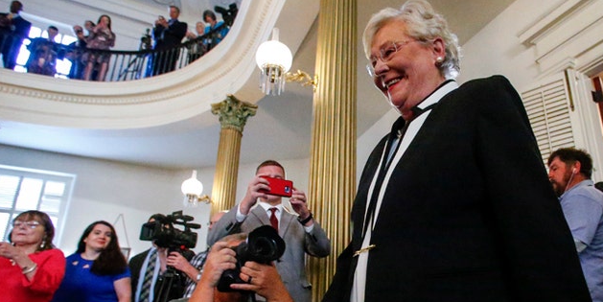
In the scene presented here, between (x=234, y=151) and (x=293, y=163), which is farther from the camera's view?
(x=293, y=163)

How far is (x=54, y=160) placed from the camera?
9623mm

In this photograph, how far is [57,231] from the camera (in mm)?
9519

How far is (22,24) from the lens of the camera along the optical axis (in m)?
8.65

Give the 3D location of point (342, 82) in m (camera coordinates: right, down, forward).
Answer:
(0.28, -0.46, 2.67)

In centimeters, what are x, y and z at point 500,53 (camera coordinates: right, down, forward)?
(211, -103, 414)

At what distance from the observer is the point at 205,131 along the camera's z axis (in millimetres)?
7907

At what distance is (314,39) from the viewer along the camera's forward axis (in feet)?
16.7

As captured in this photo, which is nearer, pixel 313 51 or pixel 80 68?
pixel 313 51

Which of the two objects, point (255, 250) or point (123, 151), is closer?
point (255, 250)

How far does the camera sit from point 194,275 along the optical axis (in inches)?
106

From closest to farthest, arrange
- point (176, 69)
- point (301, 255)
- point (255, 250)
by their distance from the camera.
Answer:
point (255, 250) < point (301, 255) < point (176, 69)

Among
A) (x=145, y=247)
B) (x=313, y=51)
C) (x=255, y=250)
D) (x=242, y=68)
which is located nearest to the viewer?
(x=255, y=250)

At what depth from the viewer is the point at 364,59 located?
5047 millimetres

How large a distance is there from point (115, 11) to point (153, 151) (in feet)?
16.2

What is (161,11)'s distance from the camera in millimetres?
11923

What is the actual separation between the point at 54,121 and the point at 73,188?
2.43m

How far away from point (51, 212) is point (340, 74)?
377 inches

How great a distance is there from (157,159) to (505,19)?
827cm

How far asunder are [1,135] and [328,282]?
9.42 metres

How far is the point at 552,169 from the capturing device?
2.49m

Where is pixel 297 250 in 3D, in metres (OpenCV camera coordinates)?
(-0.02, 0.54, 2.12)

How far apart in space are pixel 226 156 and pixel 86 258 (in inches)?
124
